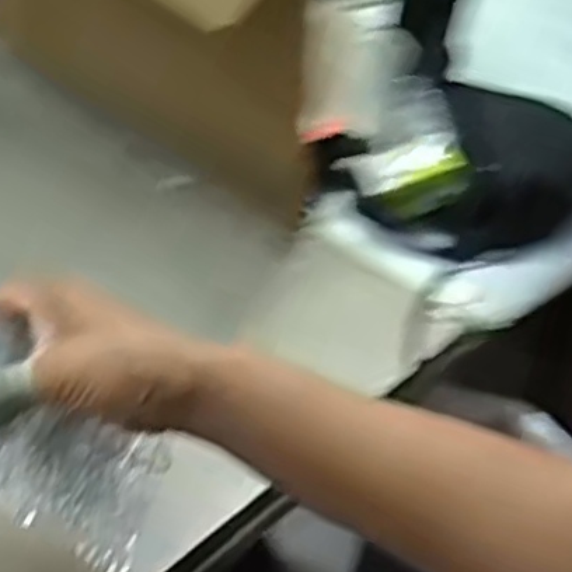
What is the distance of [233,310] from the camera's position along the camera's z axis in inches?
29.89

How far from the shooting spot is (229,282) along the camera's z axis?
2.451ft

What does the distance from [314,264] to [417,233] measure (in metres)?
0.105

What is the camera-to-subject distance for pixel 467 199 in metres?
0.779

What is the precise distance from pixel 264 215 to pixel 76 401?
1.287 feet

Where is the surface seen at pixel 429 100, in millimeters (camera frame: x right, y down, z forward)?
(129, -168, 822)

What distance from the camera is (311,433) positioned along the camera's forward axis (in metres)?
0.422

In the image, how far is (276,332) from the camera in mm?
765

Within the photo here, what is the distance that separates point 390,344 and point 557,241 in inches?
6.97

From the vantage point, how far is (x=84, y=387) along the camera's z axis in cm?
40.6

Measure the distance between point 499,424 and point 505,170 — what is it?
0.217 m

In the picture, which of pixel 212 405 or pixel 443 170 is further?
pixel 443 170

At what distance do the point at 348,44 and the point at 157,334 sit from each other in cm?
49.4

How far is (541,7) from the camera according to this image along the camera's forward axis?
4.411 feet

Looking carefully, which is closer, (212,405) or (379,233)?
(212,405)

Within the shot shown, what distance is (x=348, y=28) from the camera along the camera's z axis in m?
0.839

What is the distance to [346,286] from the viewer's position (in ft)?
2.402

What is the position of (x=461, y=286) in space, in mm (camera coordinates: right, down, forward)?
(138, 0, 725)

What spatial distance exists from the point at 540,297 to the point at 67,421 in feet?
1.493

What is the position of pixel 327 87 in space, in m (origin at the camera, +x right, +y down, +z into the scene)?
(0.038, -0.187, 0.848)
